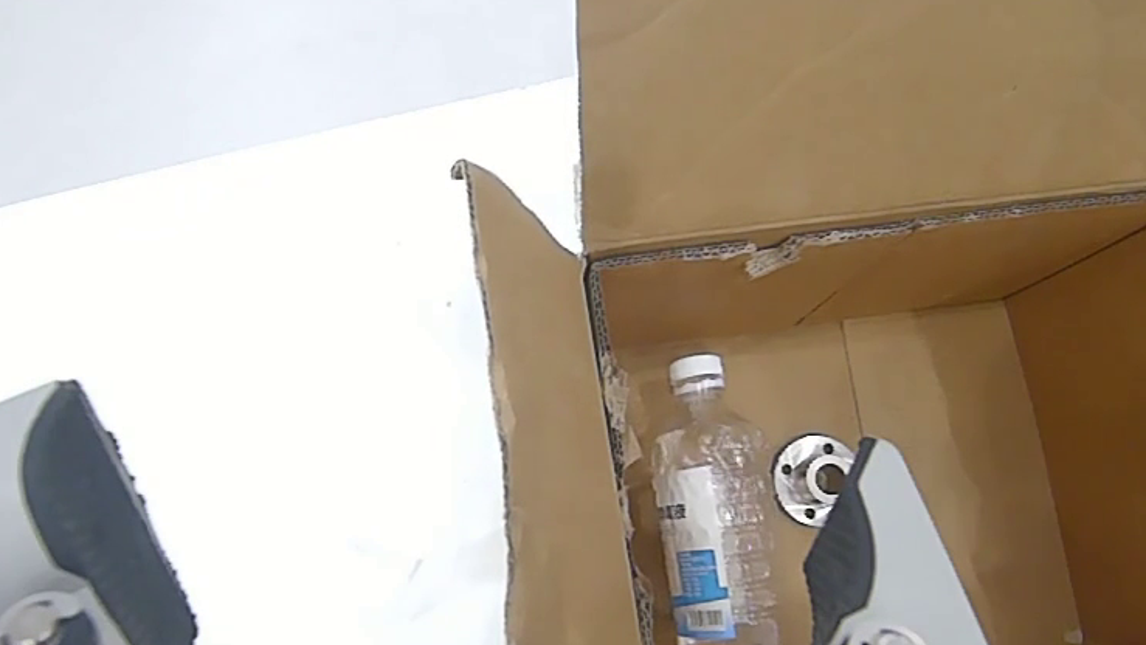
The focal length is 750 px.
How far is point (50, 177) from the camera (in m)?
1.180
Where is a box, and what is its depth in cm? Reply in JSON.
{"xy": [1129, 422], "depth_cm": 38.5}
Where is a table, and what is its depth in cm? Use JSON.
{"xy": [169, 310], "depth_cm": 49.1}
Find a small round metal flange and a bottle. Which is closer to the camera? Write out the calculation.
Small round metal flange: pixel (814, 479), depth ≈ 45.7 cm
Bottle: pixel (715, 546), depth ≈ 40.8 cm
Compare the depths: 40.8 < 45.7
Closer to the camera: bottle
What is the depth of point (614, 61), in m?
0.267
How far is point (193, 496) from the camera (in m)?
0.470
